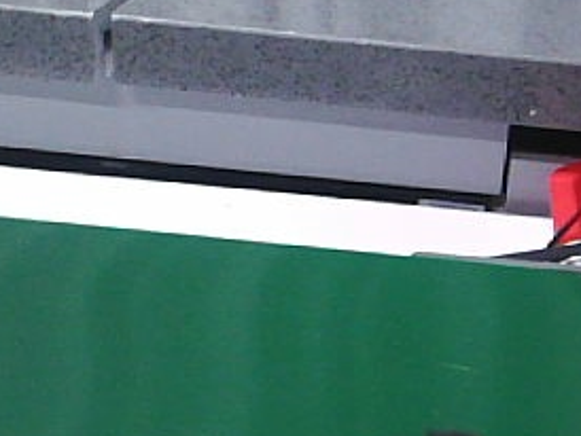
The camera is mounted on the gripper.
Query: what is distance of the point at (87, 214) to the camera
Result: approximately 579 millimeters
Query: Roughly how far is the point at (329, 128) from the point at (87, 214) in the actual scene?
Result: approximately 140 millimeters
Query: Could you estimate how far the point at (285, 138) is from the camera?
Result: approximately 601 millimeters
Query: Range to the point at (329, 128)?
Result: approximately 593 millimeters
